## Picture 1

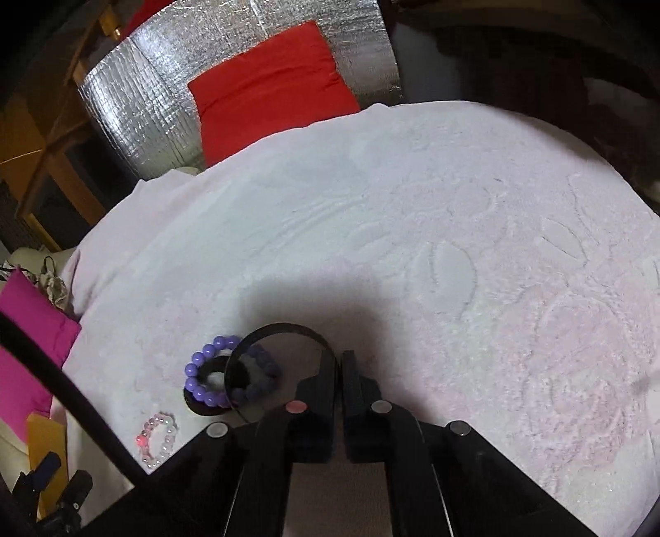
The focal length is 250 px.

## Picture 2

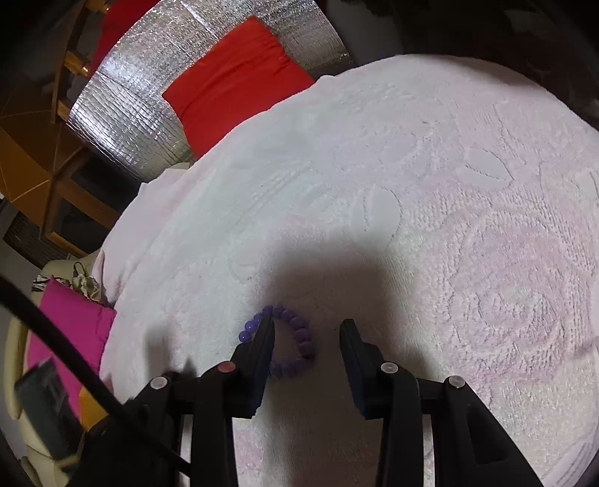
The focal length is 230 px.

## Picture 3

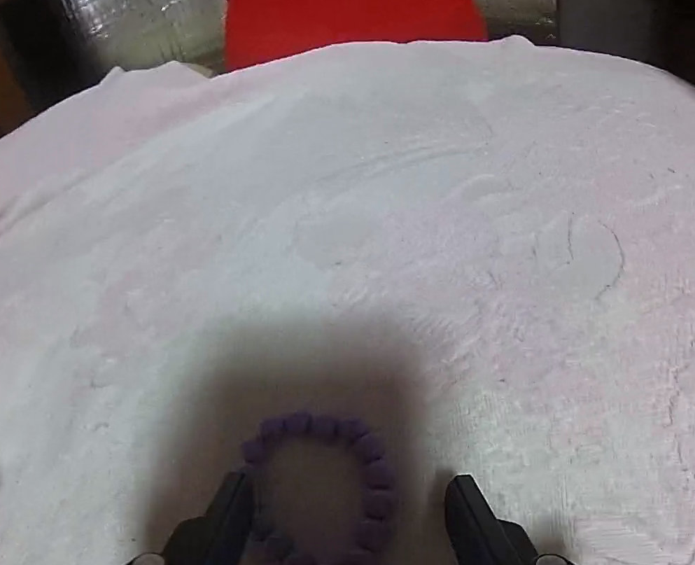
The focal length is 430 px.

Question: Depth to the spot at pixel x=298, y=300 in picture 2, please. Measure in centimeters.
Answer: 16.3

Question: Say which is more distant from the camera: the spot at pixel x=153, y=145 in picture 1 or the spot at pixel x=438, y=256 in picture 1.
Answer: spot at pixel x=153, y=145 in picture 1

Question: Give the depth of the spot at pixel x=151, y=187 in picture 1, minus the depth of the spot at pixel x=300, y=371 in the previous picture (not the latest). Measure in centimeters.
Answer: 26.8

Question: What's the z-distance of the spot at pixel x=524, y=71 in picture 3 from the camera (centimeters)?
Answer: 37.3

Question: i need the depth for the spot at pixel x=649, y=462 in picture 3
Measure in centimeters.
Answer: 11.1

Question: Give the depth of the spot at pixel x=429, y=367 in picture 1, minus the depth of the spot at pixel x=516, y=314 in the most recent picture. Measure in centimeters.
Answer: -4.5

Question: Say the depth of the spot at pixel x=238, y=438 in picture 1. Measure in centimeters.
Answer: 6.6

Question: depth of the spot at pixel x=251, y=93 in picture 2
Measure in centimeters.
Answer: 47.6

